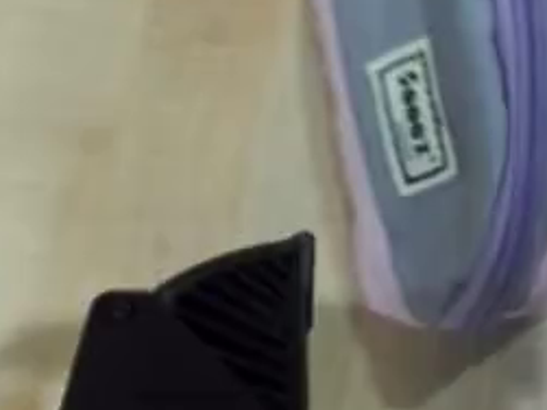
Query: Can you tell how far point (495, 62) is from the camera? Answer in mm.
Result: Roughly 180 mm from the viewpoint.
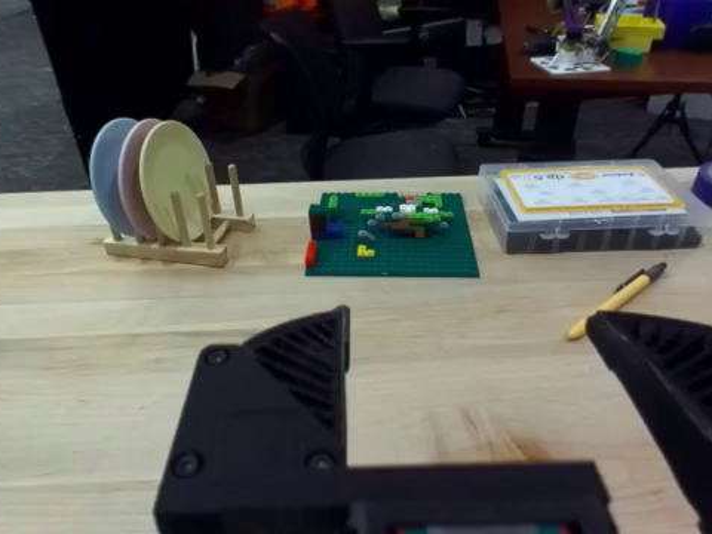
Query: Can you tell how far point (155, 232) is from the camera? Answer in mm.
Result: Roughly 514 mm from the viewpoint.
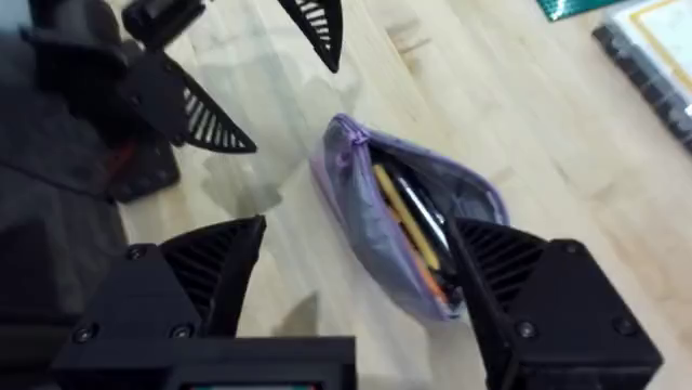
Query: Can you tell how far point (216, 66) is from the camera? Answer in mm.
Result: Roughly 480 mm from the viewpoint.
